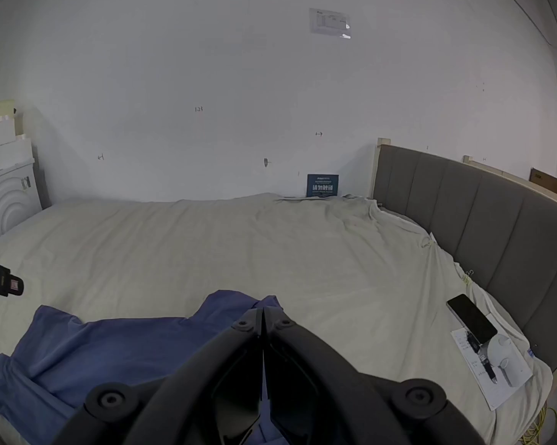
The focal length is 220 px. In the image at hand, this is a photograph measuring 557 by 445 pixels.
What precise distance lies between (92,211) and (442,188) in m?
1.518

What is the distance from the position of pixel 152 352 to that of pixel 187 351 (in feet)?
0.219

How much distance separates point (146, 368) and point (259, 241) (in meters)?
0.471

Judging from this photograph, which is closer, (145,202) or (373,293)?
(373,293)

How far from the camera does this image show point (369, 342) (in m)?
0.345

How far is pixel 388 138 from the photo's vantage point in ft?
3.552

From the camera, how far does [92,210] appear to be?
2.791 ft

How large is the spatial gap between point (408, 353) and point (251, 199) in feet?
2.980

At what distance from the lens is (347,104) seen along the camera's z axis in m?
0.993

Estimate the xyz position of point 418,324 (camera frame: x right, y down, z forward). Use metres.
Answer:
(0.292, 0.213, 0.360)

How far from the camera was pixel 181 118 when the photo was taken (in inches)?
37.04

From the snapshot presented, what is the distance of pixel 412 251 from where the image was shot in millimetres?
596

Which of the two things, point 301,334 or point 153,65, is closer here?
point 301,334

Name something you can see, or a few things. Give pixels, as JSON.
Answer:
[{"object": "phone", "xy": [472, 317]}, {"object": "grey headboard", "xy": [495, 239]}]

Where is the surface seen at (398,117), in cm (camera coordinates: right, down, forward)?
(69.3, -59.3, 103.4)

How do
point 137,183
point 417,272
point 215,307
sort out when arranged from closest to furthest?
point 215,307 < point 417,272 < point 137,183

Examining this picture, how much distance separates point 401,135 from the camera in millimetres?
1080

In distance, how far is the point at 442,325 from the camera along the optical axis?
1.140 ft
